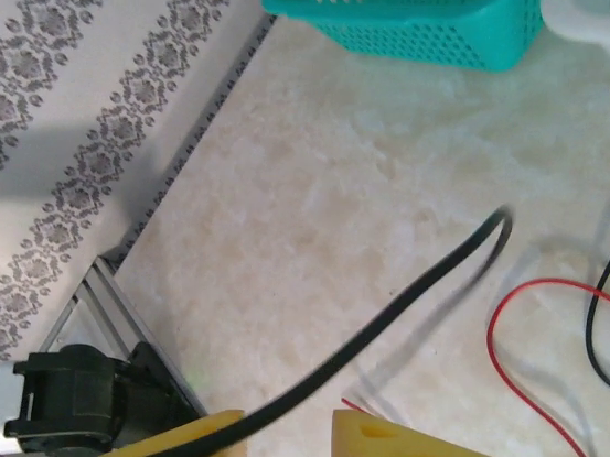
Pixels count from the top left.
1. What is the fingertip distance to the white basket located at <603, 21>?
I'd put it at 24.9 centimetres.
2. In the gripper frame, how far must I translate up or down so I'm aligned with the teal basket located at <487, 34>?
Approximately 8.8 centimetres up.
3. how much do we shift the wrist sideways to center the fingers on the teal basket located at <487, 34>
For the teal basket located at <487, 34>: 13.6 centimetres to the right.
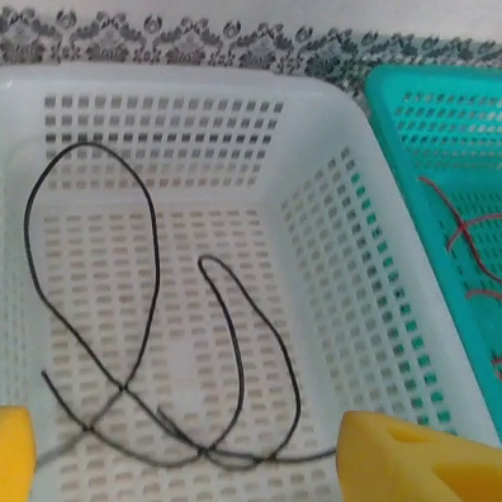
4. What is the fingertip distance to the white basket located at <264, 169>?
I'd put it at 32.1 centimetres.
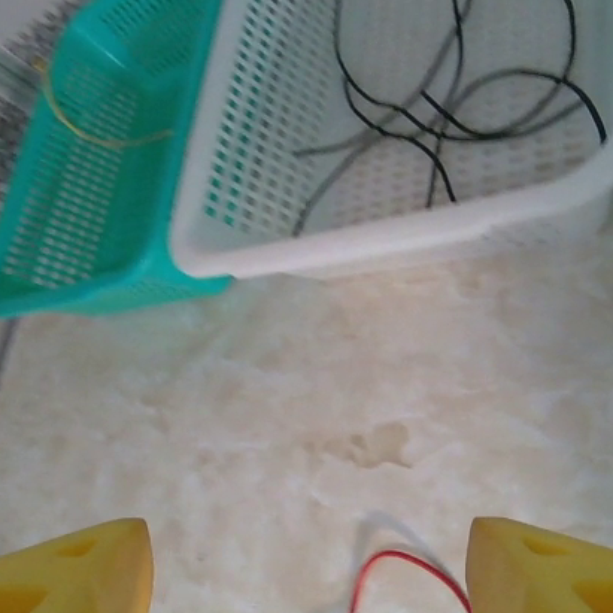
5. What is the fingertip distance to the white basket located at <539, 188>?
I'd put it at 17.9 centimetres.
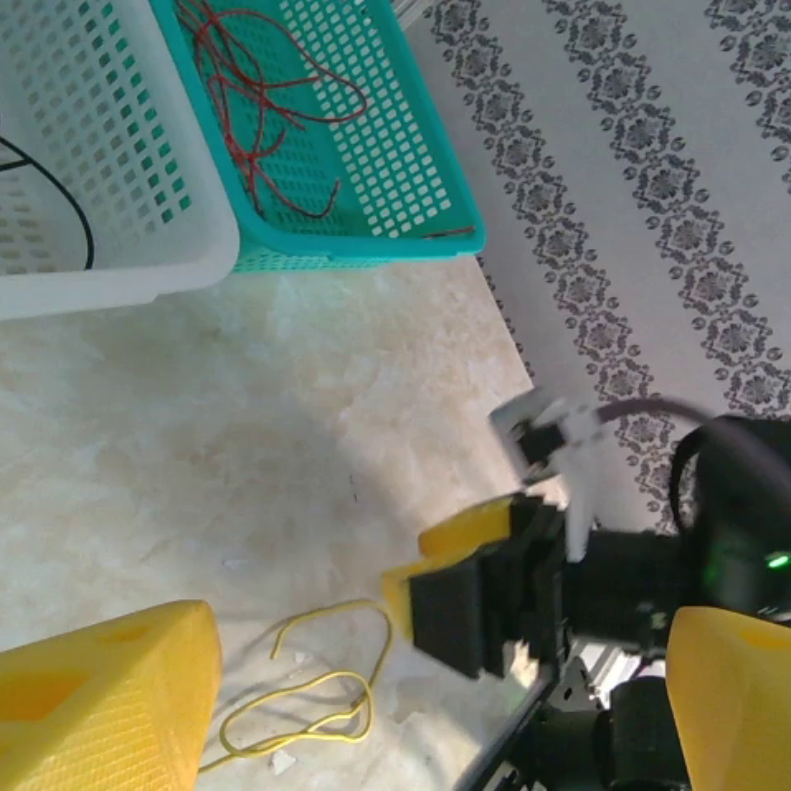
6. What is the fingertip distance to the white basket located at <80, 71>?
I'd put it at 39.4 centimetres.
